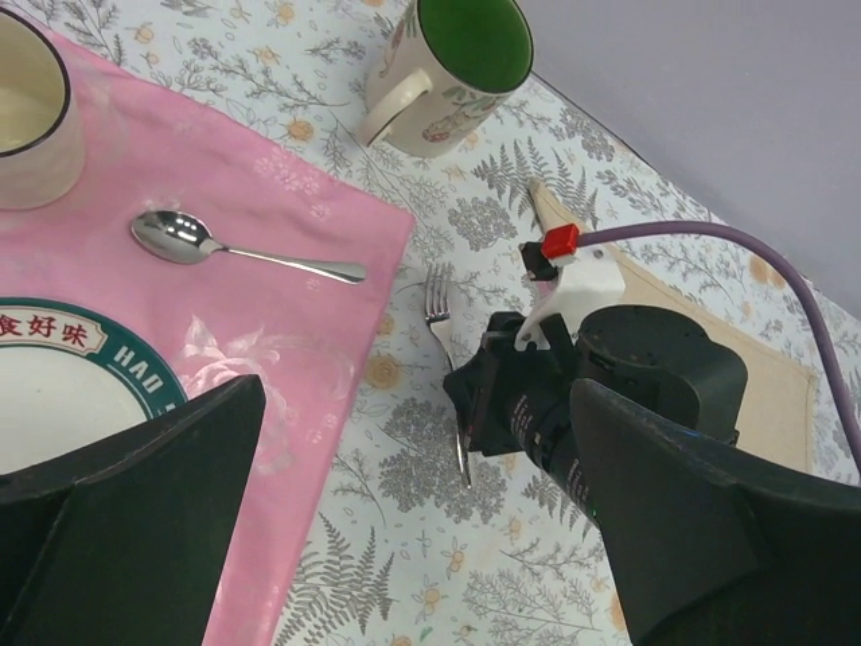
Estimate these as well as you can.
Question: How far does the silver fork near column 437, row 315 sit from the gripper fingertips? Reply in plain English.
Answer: The silver fork near column 437, row 315 sits 313 mm from the gripper's fingertips.

